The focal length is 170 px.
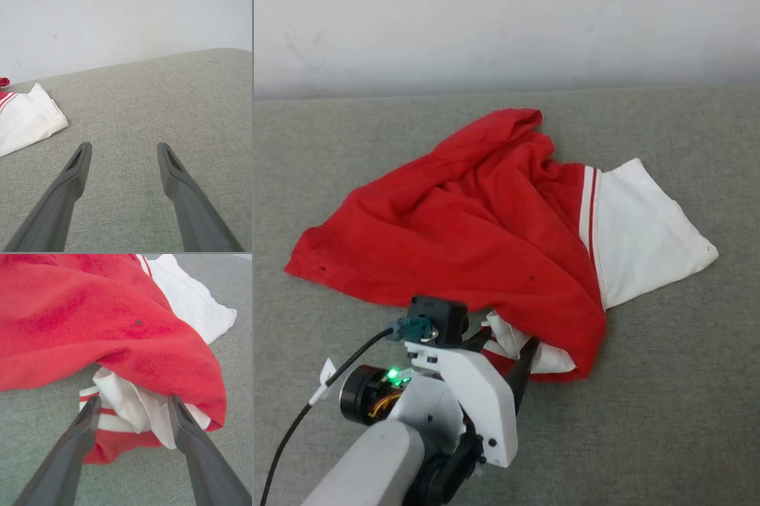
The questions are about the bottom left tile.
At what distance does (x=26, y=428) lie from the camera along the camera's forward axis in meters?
0.120

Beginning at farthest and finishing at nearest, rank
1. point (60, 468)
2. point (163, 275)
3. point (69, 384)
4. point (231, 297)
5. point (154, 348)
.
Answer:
point (231, 297), point (163, 275), point (69, 384), point (154, 348), point (60, 468)

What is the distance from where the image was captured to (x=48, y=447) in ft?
0.392

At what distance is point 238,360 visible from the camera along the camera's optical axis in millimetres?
209

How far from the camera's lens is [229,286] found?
290 mm

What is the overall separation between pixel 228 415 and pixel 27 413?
183mm

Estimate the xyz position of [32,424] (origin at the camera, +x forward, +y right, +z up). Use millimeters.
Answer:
(121, -63, -30)

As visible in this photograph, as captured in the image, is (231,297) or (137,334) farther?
(231,297)

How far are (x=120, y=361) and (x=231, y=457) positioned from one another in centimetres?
14.8

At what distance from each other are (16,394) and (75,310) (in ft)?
0.234

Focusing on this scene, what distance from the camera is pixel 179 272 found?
24.7cm

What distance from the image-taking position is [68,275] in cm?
12.5

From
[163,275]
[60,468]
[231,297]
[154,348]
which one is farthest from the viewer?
[231,297]

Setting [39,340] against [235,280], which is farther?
[235,280]

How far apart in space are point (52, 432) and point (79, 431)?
2.16 inches

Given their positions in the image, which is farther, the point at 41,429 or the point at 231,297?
the point at 231,297

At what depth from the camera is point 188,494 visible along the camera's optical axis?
0.138 m

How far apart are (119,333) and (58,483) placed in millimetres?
98

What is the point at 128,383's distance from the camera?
114 mm

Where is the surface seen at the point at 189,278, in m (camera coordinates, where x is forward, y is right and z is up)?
(0.254, 0.098, 0.157)

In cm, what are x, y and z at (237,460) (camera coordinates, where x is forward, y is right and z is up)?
(16.2, 11.0, -8.1)

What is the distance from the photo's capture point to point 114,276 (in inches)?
6.25

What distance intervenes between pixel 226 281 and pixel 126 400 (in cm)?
32.3
